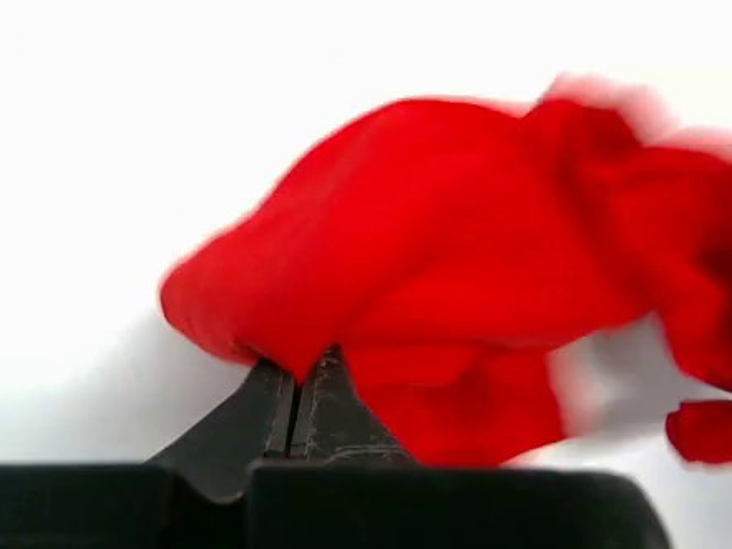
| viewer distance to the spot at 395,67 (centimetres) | 35.7 |
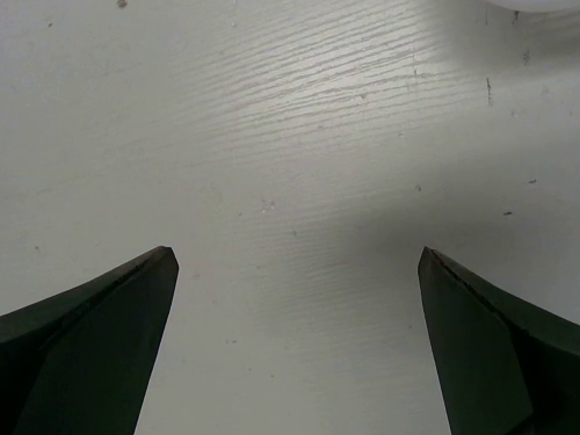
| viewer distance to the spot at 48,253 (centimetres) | 34.5 |
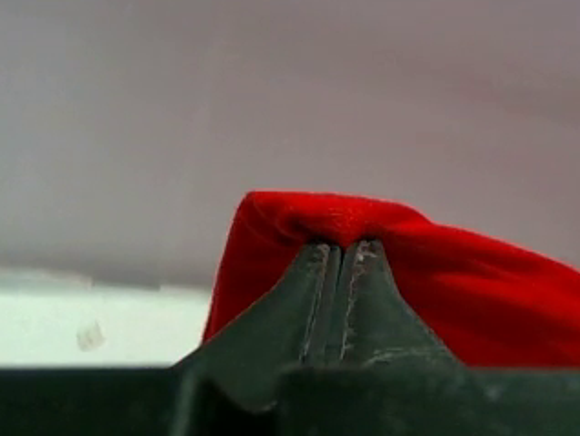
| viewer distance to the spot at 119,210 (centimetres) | 79.4 |
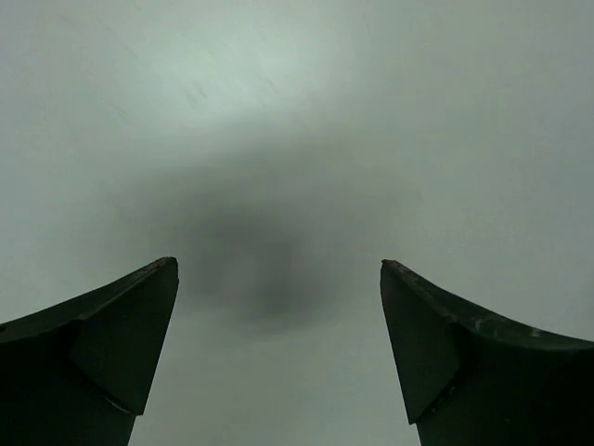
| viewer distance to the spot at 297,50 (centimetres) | 22.4 |
